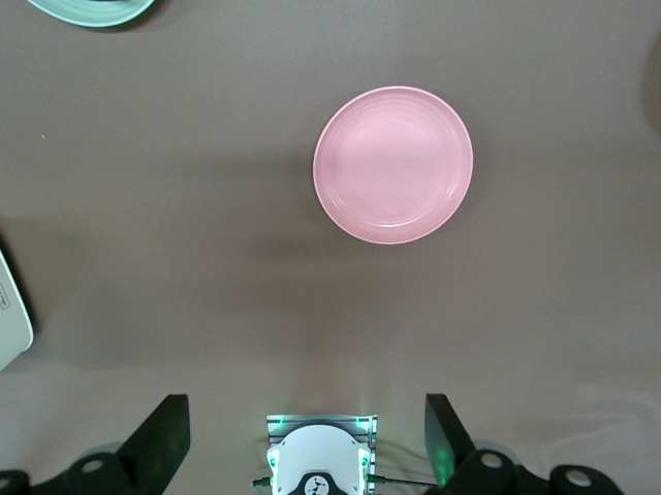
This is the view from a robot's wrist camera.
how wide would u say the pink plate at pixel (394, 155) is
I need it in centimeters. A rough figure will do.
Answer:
20
